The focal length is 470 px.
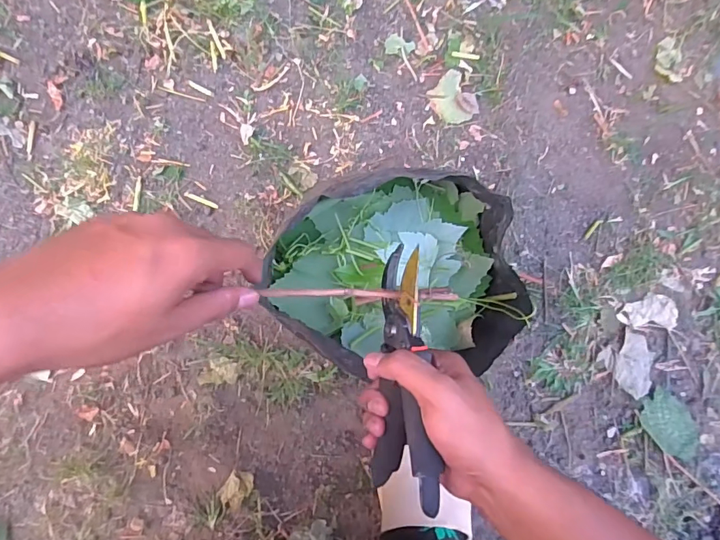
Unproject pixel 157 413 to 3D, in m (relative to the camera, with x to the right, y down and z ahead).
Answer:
(-0.260, 0.184, 0.601)

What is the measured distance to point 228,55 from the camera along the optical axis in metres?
0.664

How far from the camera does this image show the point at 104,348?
0.815ft

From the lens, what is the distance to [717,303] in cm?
66.1

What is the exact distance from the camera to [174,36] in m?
0.657

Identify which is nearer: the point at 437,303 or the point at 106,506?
the point at 437,303

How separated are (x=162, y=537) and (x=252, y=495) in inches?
4.70

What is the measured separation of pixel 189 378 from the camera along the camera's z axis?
606mm

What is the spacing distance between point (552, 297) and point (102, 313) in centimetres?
55.8

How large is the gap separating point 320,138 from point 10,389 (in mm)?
512

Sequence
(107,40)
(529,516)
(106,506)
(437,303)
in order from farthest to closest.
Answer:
(107,40) > (106,506) > (437,303) > (529,516)

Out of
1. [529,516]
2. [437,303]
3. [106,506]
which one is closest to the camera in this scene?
[529,516]

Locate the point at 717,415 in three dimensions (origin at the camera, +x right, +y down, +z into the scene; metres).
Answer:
(0.489, 0.199, 0.641)

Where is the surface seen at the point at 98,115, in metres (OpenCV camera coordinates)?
(-0.356, -0.210, 0.638)

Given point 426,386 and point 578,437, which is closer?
point 426,386

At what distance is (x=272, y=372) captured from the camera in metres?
0.606

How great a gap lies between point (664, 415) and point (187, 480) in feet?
2.072

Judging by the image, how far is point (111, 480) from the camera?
58.0 centimetres

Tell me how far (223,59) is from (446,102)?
0.322 metres

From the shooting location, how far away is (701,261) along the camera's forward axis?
672mm

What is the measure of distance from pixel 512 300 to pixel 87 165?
56.8 centimetres

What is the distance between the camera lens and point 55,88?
25.19 inches

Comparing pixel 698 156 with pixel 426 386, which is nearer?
pixel 426 386
